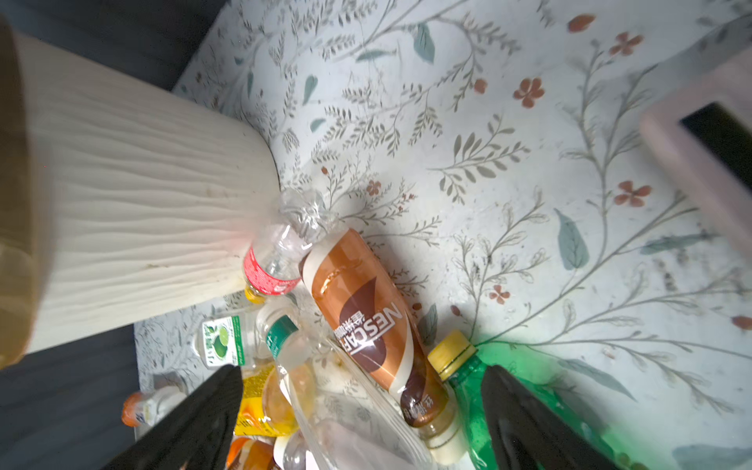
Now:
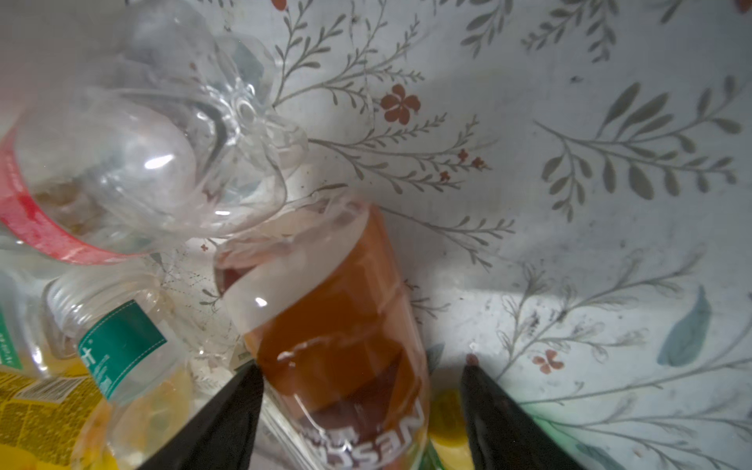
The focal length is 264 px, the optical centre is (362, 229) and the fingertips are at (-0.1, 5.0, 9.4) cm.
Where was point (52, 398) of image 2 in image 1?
[254, 374]
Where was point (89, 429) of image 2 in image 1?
[269, 379]
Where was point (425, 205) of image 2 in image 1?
[397, 225]
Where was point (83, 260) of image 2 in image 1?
[268, 289]
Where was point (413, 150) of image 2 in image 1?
[384, 203]
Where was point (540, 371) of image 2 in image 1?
[498, 304]
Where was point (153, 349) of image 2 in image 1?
[292, 332]
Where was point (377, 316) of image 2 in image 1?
[358, 261]
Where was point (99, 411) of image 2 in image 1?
[272, 372]
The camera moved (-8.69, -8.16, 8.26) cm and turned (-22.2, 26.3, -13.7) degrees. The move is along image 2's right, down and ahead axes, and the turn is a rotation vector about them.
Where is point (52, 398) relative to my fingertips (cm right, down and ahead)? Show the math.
Same point in image 1: (254, 374)
Lens distortion: small
Without the rotation = (254, 374) rotated by (22.2, -26.3, 13.7) degrees = (63, 237)
Parallax in y = 237 - 398 = -161 px
Pixels from centre = 237 - 229 = 8 px
Depth = (focal length * move down - pixels from centre * move ahead) / parallax = (264 * (-8.16) - 8 * 8.26) / (-161) = (-2154.24 - 66.08) / (-161) = -2220.32 / (-161) = 13.8 cm
Right of the camera ~ -16.3 cm
Down from the camera ~ 8.3 cm
Offset = (right, down, depth) - fingertips = (-16.3, 8.3, 13.8) - (-0.1, 5.0, 9.4) = (-16.2, 3.3, 4.4) cm
Between the fingers? no
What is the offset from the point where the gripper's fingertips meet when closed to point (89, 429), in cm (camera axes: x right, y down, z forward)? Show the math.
Same point in image 1: (269, 379)
Lens distortion: small
Without the rotation = (269, 379) rotated by (22.2, -26.3, 13.7) degrees = (88, 245)
Parallax in y = 245 - 429 = -184 px
Pixels from centre = 245 - 229 = 16 px
Depth = (focal length * move down - pixels from centre * move ahead) / parallax = (264 * (-8.16) - 16 * 8.26) / (-184) = (-2154.24 - 132.16) / (-184) = -2286.4 / (-184) = 12.4 cm
Right of the camera ~ -12.8 cm
Down from the camera ~ 8.9 cm
Offset = (right, down, depth) - fingertips = (-12.8, 8.9, 12.4) - (-0.1, 5.0, 9.4) = (-12.7, 3.9, 3.0) cm
Between the fingers? no
